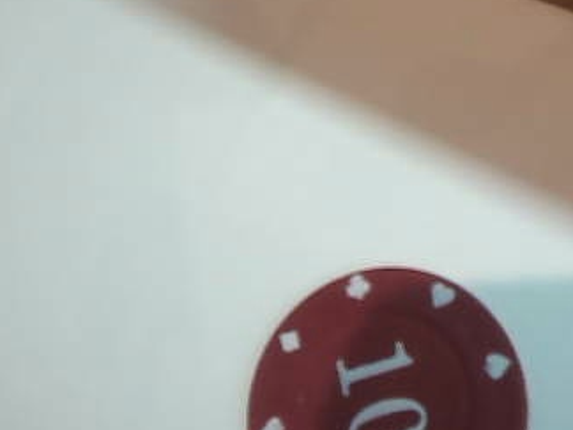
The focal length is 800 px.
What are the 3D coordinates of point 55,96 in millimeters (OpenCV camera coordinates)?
(-42, -22, 152)

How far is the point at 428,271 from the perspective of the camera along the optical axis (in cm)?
11.3

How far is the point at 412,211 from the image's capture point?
117 mm

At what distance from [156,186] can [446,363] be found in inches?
2.28

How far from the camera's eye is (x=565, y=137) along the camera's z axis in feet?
0.365

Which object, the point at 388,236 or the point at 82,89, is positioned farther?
the point at 82,89

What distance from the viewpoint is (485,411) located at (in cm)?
10.3

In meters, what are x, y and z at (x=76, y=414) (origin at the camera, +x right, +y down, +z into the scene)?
(-0.032, 0.031, 0.128)

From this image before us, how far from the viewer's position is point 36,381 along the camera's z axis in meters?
0.133

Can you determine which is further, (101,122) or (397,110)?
(101,122)

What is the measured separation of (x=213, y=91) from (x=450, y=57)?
4.1 cm

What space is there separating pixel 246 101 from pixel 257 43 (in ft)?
0.036

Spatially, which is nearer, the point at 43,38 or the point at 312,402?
the point at 312,402

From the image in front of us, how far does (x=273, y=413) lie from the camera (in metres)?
0.114

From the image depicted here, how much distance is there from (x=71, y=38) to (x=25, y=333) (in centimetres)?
5.6

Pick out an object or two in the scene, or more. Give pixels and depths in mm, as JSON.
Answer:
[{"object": "dark-red chip", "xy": [386, 413], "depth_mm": 108}]

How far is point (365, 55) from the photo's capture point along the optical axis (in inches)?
5.08

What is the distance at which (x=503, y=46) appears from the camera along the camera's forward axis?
0.120m
